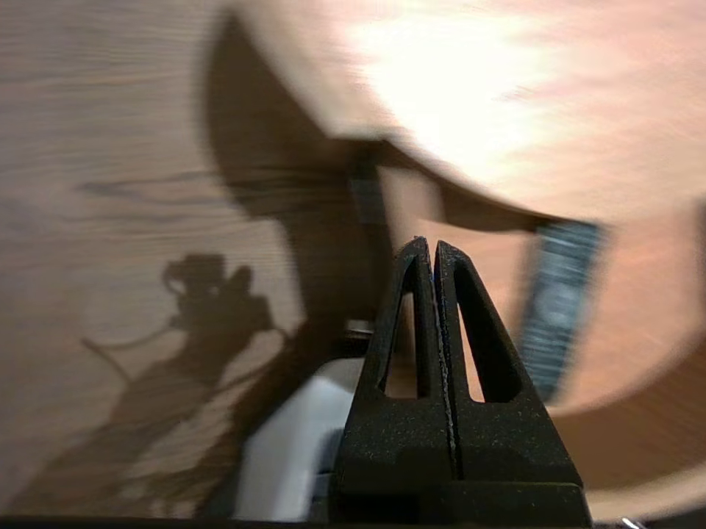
Along the viewing direction, how far away is the remote at pixel <559, 308> (inches)? Roughly is fine. Just the number.
Answer: 14
Along the viewing direction, how far away is the spot at pixel <213, 330> (inches)? Roughly is fine. Just the number.
Answer: 32
Along the viewing direction, how far away is the spot at pixel <649, 265> (inches)? Roughly is fine. Just the number.
Answer: 14
Along the viewing direction, how far away is the spot at pixel <476, 26> (inches)? Roughly is fine. Just the number.
Answer: 9
Along the viewing direction, how far away is the spot at pixel <206, 22> (inches)? Roughly is fine. Just the number.
Answer: 30
Along the viewing direction, how far away is the spot at pixel <552, 141> (inches)? Roughly is fine. Just the number.
Answer: 10
